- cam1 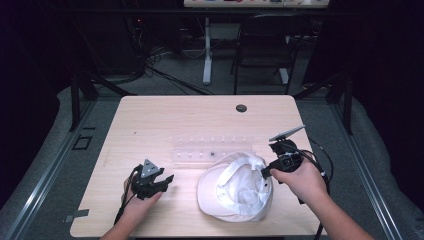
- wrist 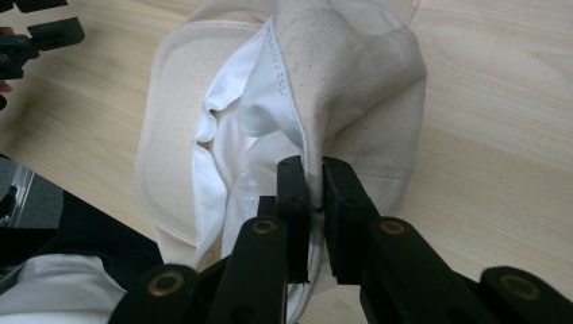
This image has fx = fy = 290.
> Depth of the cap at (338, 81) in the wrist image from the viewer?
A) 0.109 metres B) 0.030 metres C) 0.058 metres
A
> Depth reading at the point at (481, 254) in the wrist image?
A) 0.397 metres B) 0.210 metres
B
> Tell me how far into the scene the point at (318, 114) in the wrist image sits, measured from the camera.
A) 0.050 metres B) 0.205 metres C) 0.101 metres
C
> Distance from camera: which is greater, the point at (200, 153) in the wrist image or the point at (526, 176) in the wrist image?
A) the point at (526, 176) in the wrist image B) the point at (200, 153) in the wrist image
B
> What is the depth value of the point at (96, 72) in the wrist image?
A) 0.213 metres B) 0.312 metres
B
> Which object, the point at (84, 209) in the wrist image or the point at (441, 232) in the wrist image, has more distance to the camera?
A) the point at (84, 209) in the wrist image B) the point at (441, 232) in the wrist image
A
